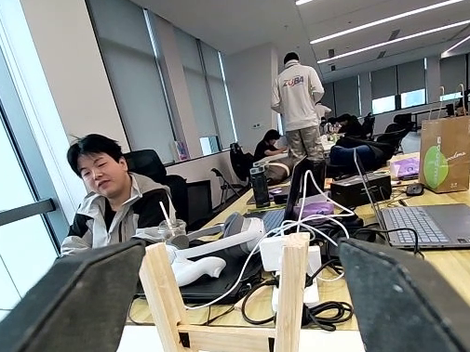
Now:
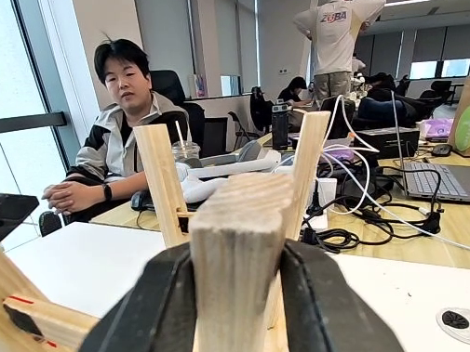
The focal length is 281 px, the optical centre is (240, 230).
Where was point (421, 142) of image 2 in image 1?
[394, 182]
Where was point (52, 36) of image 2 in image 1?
[37, 134]
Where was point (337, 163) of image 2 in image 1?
[318, 232]
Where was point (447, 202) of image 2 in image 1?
[429, 249]
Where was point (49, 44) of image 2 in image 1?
[35, 141]
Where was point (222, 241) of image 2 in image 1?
out of view
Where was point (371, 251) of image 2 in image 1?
hidden
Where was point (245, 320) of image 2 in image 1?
out of view
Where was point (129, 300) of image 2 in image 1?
on the gripper
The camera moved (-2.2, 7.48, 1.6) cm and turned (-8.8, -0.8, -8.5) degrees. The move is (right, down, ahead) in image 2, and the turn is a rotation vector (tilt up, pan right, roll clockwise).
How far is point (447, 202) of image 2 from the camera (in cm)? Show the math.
Same point in image 1: (429, 249)
Lens distortion: small
Without the rotation = (429, 249) rotated by (8.8, 0.8, 8.5) degrees = (432, 234)
Shift in y = 234 - 202 = 32 px
Pixels from centre = 234 - 230 = 4 px
Depth = (focal length * move down - pixels from centre * move ahead) / shift = (281 * 7.48 - 4 * 1.6) / 32 = (2101.88 - 6.4) / 32 = 2095.48 / 32 = 65.5 cm
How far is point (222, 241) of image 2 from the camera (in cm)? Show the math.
Same point in image 1: out of view, so can't triangulate
Depth ≈ 8.0 cm
